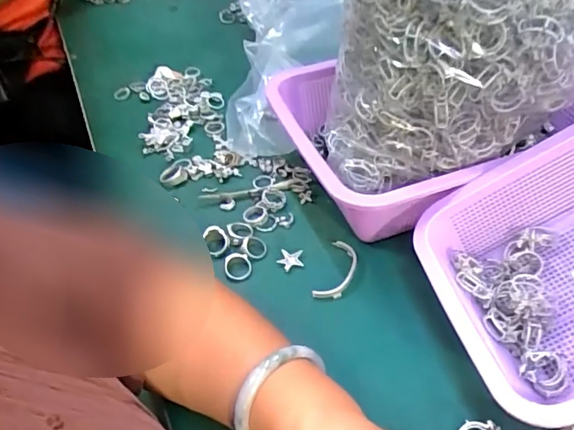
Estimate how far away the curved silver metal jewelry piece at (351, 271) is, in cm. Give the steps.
Opposite edges: (345, 242), (321, 299)
True size ≈ 5.4 cm
Size in the image = √((345 − 321)² + (299 − 242)²) = 62 px
Focal length ≈ 480 px
Distance = focal length × true size / size in the image = 480 × 5.4 / 62 = 41.8 cm
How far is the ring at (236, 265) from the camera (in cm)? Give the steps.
Opposite edges: (238, 252), (238, 281)
True size ≈ 2.5 cm
Size in the image = 281 − 252 = 29 px
Distance = focal length × true size / size in the image = 480 × 2.5 / 29 = 41.4 cm
